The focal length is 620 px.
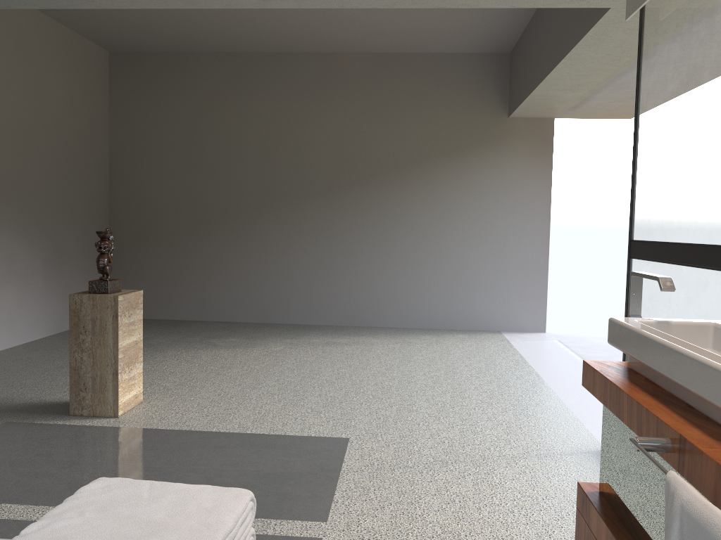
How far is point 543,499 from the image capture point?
260 centimetres

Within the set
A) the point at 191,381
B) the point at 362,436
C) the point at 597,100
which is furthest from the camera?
the point at 597,100

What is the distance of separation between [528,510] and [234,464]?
1320mm

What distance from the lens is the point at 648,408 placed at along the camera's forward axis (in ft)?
4.84

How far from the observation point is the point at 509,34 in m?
6.04

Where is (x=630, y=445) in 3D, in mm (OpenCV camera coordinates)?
(736, 496, 1702)

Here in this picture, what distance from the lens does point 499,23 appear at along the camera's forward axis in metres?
5.72

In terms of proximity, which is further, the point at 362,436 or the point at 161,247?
the point at 161,247

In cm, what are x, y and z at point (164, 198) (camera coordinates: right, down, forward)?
(-221, -73, 703)

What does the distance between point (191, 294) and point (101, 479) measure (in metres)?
6.07

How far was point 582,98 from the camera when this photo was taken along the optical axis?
5.61 m

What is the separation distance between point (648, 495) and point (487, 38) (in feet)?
17.8

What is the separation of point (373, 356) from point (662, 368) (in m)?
3.93

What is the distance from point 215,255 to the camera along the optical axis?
23.1 feet

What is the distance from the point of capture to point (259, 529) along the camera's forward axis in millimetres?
2293

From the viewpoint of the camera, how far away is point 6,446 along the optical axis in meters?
3.06

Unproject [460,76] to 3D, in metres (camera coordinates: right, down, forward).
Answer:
(1.07, -2.01, 6.72)

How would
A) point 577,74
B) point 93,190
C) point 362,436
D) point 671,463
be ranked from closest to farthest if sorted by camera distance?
point 671,463
point 362,436
point 577,74
point 93,190

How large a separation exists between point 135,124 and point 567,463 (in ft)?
19.3

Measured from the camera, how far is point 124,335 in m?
3.59

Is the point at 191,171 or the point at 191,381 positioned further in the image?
the point at 191,171

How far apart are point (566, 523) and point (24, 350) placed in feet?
15.3

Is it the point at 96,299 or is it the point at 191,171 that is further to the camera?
the point at 191,171
